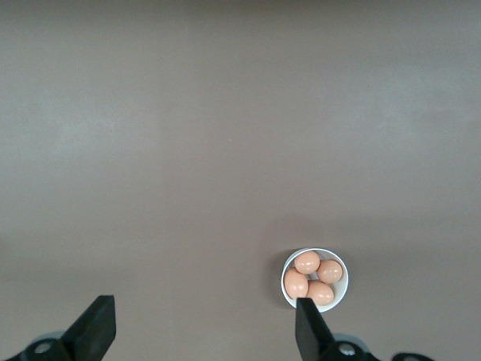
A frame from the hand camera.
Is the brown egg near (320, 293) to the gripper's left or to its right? Right
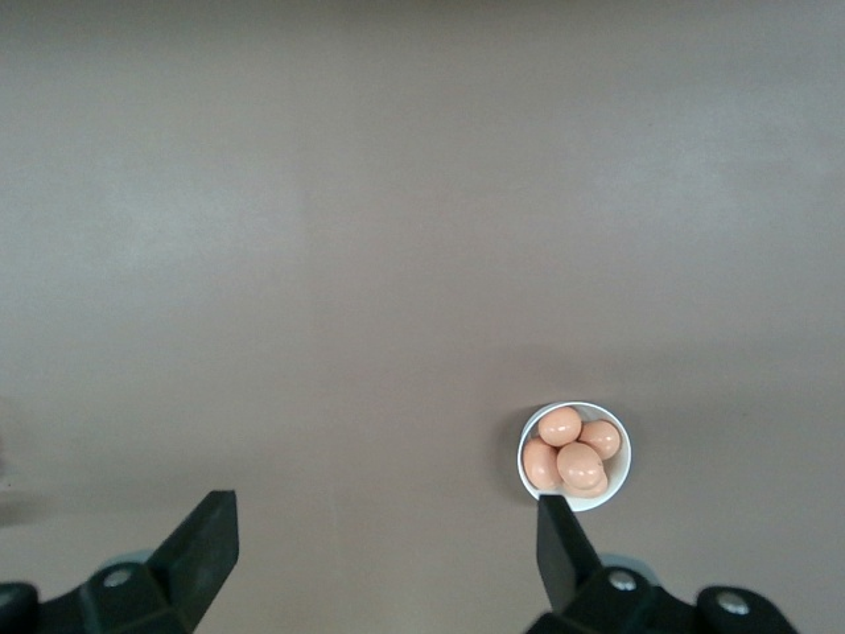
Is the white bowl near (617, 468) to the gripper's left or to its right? Right
